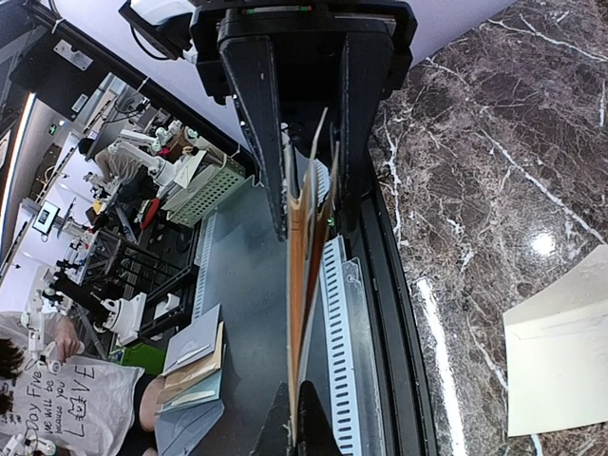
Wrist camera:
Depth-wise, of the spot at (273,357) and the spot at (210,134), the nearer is the spot at (273,357).
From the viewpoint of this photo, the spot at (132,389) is 81cm away.
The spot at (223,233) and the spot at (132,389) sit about 56cm from each other.
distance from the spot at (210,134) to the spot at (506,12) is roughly 71cm
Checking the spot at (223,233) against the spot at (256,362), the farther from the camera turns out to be the spot at (223,233).
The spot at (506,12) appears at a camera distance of 44cm.
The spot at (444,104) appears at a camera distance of 47cm.
